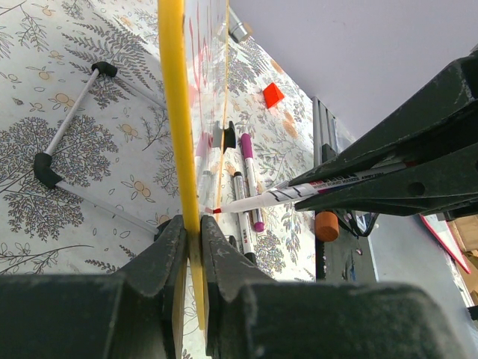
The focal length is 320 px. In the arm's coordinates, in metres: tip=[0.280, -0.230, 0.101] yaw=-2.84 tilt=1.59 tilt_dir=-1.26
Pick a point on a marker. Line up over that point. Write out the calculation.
Marker: pixel (246, 138)
Where the gripper would land: (106, 288)
Gap right in the picture ≈ 0.143 m
Gap up in the picture ≈ 0.233 m
Picture right, in the arm's axes = (cos(yaw), sin(yaw)) = (cos(-2.84), sin(-2.84)) = (-0.955, -0.297)
Picture up, in the arm's axes = (-sin(yaw), cos(yaw)) = (0.297, -0.955)
Move = gap right × picture right + gap up × picture up = 0.143 × (-0.955, -0.297) + 0.233 × (0.297, -0.955) = (-0.067, -0.265) m
New position = tip + move = (0.280, -0.230) + (-0.067, -0.265) = (0.213, -0.495) m
Distance to move = √((-0.067)² + (-0.265)²) = 0.273 m
Lined up already (within 0.02 m)? 0.273 ≥ 0.02, so no
